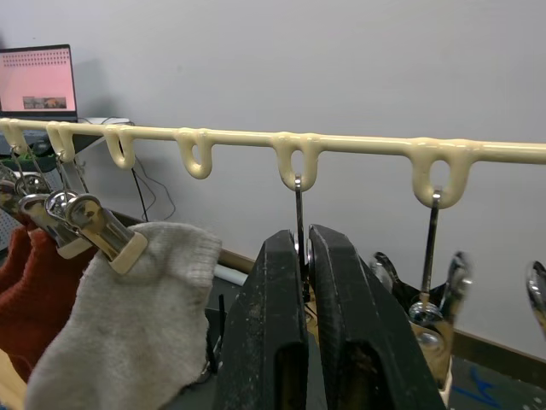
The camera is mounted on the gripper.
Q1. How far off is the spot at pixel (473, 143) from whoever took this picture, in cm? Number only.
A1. 10.4

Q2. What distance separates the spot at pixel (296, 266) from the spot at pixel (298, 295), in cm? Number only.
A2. 1.0

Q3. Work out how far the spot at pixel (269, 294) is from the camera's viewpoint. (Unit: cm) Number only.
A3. 6.9

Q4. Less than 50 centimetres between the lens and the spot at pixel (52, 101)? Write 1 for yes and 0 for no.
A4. 0

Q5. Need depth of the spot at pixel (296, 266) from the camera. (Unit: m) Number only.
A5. 0.076

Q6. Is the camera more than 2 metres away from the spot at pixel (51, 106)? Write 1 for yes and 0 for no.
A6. 0

